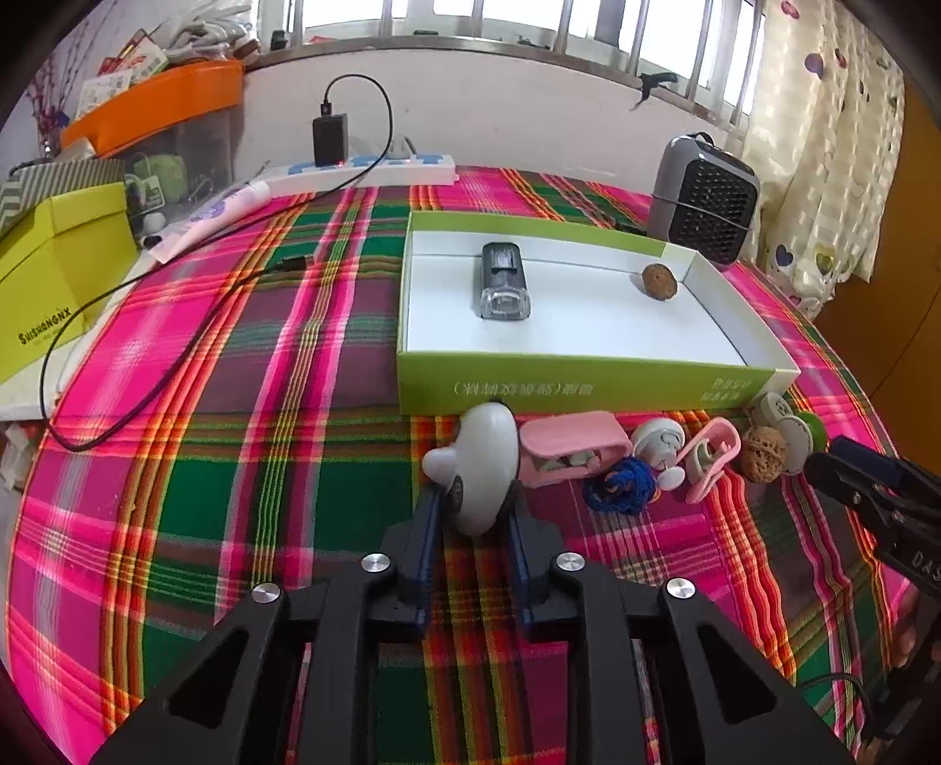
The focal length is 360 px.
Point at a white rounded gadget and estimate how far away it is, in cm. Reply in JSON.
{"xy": [486, 465], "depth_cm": 10.9}
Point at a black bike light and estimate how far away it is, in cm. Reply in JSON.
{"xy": [503, 283], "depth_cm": 18.7}
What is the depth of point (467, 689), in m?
0.086
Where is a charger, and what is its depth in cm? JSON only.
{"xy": [328, 137], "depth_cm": 31.4}
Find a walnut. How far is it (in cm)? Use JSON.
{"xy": [658, 280], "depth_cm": 22.9}
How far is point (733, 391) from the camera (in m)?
0.162
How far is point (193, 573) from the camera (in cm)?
9.5
